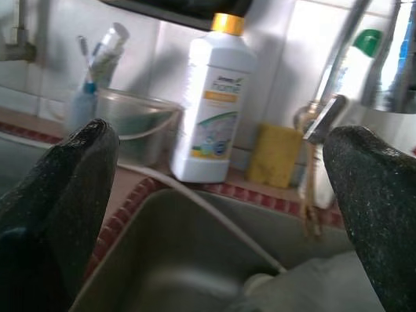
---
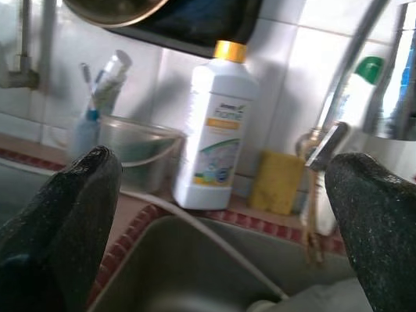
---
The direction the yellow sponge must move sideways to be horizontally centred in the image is left.
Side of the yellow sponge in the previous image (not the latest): right.
